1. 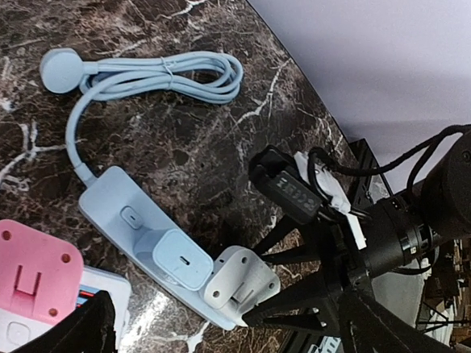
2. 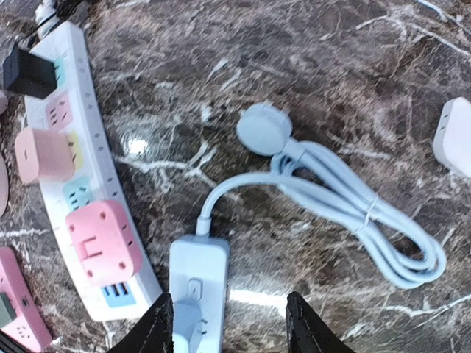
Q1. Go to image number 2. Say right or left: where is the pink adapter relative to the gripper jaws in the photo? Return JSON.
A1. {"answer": "left"}

